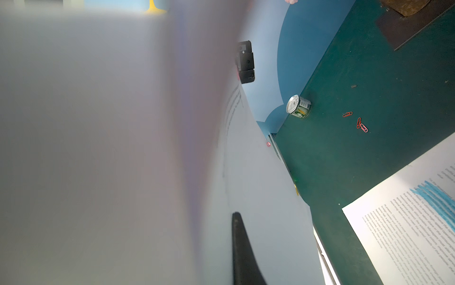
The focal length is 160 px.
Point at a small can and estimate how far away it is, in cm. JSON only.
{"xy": [299, 105], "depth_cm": 61.4}
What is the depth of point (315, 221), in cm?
45.9
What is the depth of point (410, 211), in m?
0.285
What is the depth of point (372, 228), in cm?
32.8
